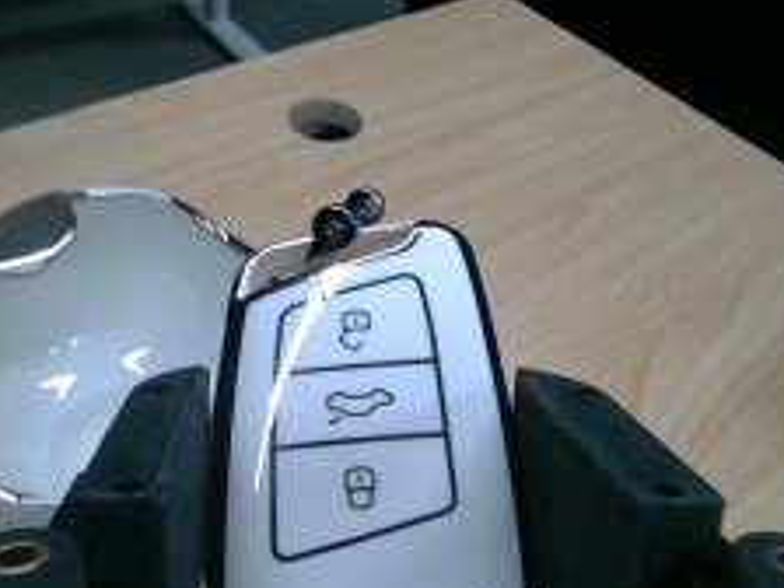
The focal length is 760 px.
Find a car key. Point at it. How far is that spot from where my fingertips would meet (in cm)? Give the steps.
Where the fingertips would meet: at (352, 435), depth ~ 11.4 cm
Car key: at (365, 572), depth ~ 9.0 cm
Ahead = object depth - fingertip depth = 9.0 - 11.4 = -2.4 cm
Right of the fingertips ~ 0.0 cm
Down from the fingertips ~ 1.5 cm
Straight-line distance = sqrt(ahead**2 + right**2 + down**2) = sqrt((-2.4)**2 + 0.0**2 + 1.5**2) = 2.8 cm
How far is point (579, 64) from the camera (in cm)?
57.6
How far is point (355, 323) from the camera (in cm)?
11.6
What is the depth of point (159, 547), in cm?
7.3
